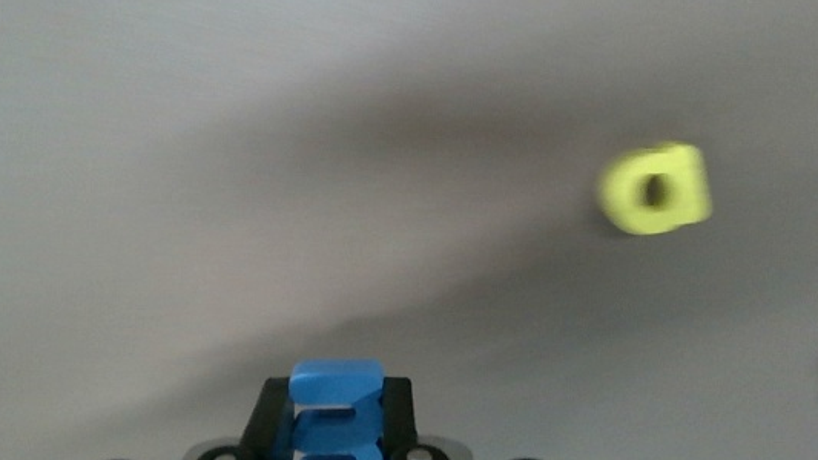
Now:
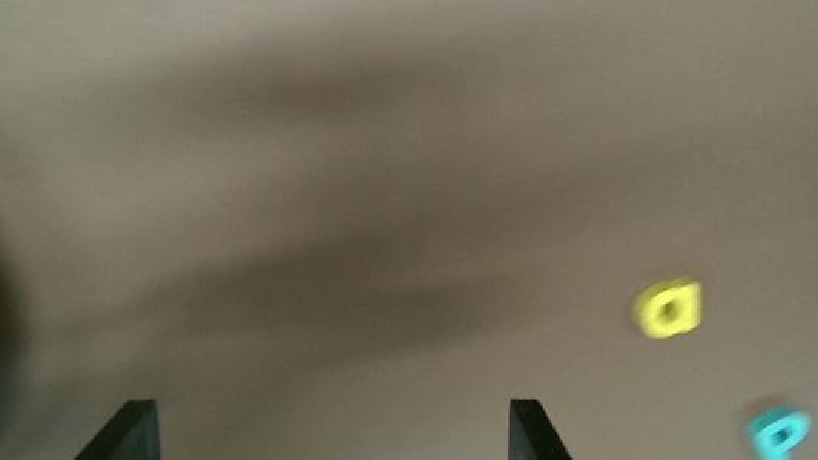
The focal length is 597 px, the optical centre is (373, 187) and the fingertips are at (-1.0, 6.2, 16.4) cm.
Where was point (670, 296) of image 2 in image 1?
[651, 169]
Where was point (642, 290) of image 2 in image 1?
[604, 162]
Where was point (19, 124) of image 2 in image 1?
out of view
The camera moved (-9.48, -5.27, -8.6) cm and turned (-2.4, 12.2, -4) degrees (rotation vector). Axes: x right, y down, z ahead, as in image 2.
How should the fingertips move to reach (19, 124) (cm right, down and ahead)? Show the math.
In image 1: out of view, so can't triangulate
Depth ~ 20.9 cm
Right of the camera = (x - centre x) * depth / focal length = (19 - 373) * 20.9 / 597 = -12.4 cm
Down from the camera = (y - centre y) * depth / focal length = (124 - 187) * 20.9 / 597 = -2.2 cm
Offset = (right, down, depth) - fingertips = (-12.4, -2.2, 20.9) - (-1.0, 6.2, 16.4) = (-11.4, -8.4, 4.5) cm
Between the fingers? no
